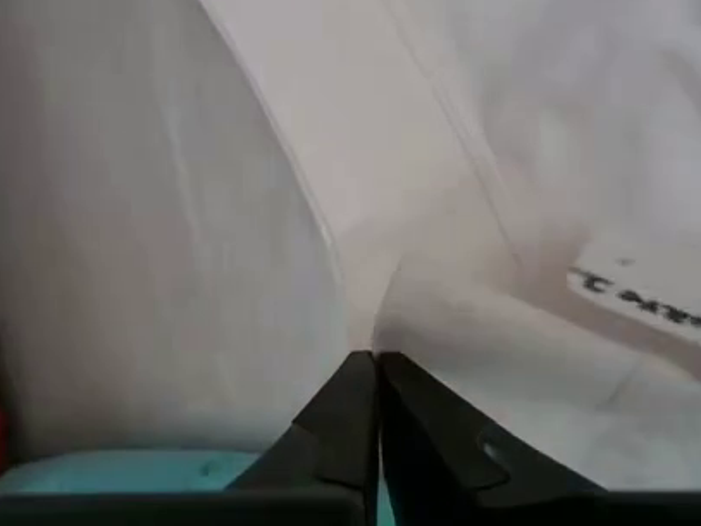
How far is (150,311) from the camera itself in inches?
8.04

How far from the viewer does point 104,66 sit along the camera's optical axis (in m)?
0.197

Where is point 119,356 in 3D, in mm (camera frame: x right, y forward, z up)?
(-92, 215, -37)

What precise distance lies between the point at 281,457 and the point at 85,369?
193mm

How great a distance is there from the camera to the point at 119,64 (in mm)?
194

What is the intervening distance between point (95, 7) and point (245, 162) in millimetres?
84

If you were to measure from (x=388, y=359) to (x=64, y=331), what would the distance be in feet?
0.593

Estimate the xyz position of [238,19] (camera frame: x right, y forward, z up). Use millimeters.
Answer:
(-34, 169, 73)

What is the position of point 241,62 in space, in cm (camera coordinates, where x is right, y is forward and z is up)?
(-3.4, 17.2, 6.1)

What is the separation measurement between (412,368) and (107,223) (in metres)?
0.156

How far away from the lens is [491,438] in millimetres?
70

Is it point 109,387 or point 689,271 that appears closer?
point 689,271

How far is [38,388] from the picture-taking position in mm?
243

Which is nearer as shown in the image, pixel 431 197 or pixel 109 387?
pixel 431 197

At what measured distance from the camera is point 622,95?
0.129 meters

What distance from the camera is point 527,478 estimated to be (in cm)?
6.0

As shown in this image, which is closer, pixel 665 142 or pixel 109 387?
pixel 665 142

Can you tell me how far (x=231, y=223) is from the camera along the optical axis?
0.182 m

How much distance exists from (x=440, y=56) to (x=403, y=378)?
92 mm

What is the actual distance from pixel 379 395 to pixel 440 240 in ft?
0.229

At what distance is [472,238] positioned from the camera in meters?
0.148
